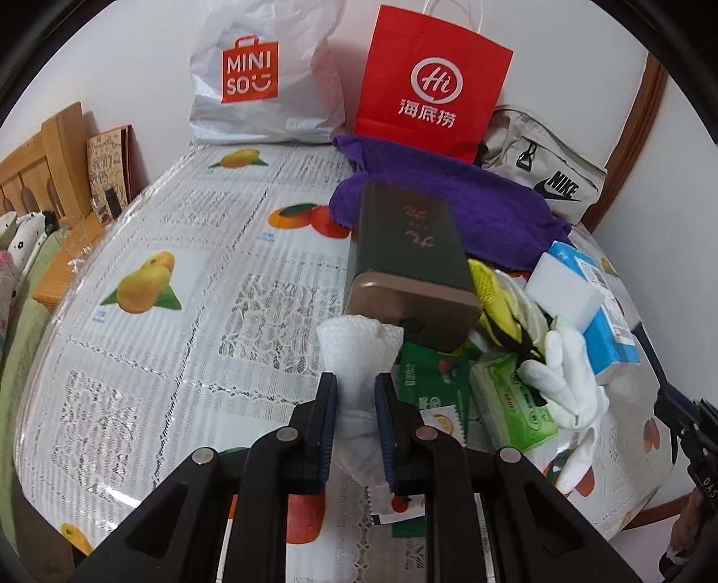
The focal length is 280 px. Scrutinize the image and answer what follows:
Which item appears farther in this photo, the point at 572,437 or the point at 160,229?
the point at 160,229

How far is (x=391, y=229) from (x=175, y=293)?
0.168 metres

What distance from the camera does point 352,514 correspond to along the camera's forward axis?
122 mm

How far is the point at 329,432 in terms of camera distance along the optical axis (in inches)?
3.41

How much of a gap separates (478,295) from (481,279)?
0.016 meters

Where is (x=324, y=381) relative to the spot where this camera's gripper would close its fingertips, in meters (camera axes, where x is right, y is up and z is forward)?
(-0.012, 0.006, -0.019)

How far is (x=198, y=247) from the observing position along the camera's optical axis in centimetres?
21.3

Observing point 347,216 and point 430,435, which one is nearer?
point 430,435

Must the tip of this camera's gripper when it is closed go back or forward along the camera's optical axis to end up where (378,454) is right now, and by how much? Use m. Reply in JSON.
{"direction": "back", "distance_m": 0.020}

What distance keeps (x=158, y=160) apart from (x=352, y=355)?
2.384 feet

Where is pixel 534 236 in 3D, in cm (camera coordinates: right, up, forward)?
(27.7, 11.5, 34.7)

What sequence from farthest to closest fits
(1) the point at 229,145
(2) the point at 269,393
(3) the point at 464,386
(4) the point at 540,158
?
(4) the point at 540,158 → (1) the point at 229,145 → (3) the point at 464,386 → (2) the point at 269,393

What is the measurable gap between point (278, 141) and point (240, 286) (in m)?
0.296

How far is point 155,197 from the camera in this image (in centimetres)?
24.9

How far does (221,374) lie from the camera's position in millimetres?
156

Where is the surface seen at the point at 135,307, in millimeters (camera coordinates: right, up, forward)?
(-172, 3, 166)

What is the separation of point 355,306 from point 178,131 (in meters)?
0.645

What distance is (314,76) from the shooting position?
267 millimetres

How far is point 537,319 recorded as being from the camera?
7.46 inches

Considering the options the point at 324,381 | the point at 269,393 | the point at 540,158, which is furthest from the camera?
the point at 540,158

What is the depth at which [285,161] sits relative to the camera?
333mm

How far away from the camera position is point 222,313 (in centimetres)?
18.2

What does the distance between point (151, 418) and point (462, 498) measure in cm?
17.1

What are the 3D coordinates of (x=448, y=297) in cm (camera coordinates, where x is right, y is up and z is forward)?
(5.3, 0.8, 14.9)

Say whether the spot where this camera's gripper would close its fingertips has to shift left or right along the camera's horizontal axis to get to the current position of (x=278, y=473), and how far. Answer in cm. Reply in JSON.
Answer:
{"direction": "left", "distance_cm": 2.0}

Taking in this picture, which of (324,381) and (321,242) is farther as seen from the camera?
(321,242)

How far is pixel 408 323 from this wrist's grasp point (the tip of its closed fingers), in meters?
0.056
